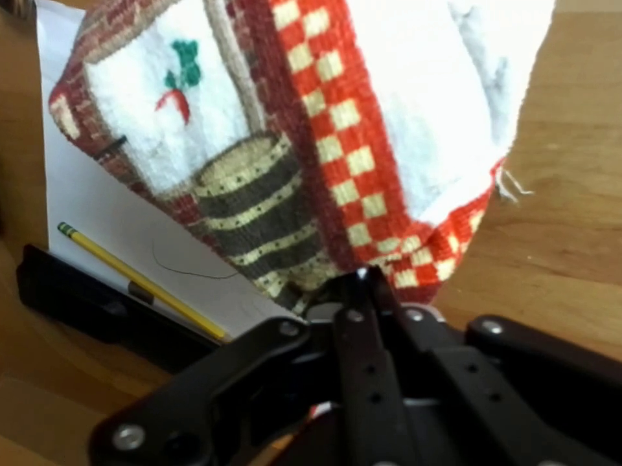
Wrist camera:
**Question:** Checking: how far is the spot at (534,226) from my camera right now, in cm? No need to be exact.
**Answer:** I'd estimate 24 cm.

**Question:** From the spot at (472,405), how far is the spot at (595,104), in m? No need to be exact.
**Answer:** It comes to 0.17 m.

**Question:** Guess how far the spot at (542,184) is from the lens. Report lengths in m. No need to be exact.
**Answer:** Estimated at 0.23 m.

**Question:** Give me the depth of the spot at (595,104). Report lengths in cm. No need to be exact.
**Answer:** Somewhere near 21 cm.

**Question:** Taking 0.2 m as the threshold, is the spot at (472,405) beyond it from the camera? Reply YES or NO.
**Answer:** NO

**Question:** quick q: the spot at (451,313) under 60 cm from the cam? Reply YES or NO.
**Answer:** YES

